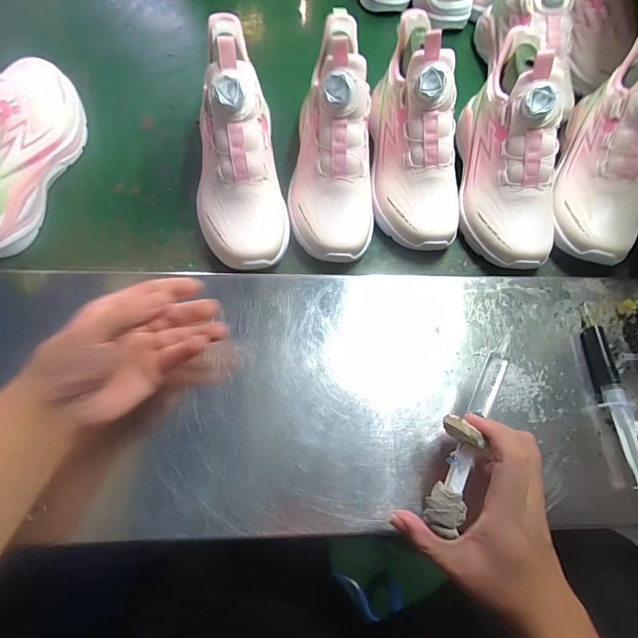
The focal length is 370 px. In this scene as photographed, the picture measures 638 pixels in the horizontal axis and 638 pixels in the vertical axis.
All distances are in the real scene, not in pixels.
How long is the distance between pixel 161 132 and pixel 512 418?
523 millimetres

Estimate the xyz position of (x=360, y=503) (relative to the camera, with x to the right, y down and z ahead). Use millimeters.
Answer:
(34, 150, 303)

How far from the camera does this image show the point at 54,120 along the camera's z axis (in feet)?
1.389

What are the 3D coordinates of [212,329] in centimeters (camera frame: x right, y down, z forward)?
(-8.5, 0.8, 29.7)

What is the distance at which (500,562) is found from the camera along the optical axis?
245 mm

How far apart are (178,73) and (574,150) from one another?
0.527m

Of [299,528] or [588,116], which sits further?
[588,116]

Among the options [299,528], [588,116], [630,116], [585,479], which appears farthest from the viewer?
[588,116]

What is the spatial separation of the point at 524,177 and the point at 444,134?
95 millimetres

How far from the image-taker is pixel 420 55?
369 millimetres

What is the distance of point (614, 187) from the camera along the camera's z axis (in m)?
0.398

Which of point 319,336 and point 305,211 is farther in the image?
point 305,211

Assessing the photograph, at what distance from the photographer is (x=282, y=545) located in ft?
1.270

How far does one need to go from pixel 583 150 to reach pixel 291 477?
475mm

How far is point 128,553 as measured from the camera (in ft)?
1.034

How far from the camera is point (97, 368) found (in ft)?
0.842

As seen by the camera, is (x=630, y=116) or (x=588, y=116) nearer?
(x=630, y=116)

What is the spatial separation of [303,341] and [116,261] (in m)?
0.231

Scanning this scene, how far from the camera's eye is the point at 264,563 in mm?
372

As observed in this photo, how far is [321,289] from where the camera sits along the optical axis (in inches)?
14.84

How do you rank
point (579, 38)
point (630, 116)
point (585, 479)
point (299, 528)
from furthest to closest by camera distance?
point (579, 38) → point (630, 116) → point (585, 479) → point (299, 528)

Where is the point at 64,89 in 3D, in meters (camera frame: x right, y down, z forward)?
(-0.305, -0.276, 0.445)
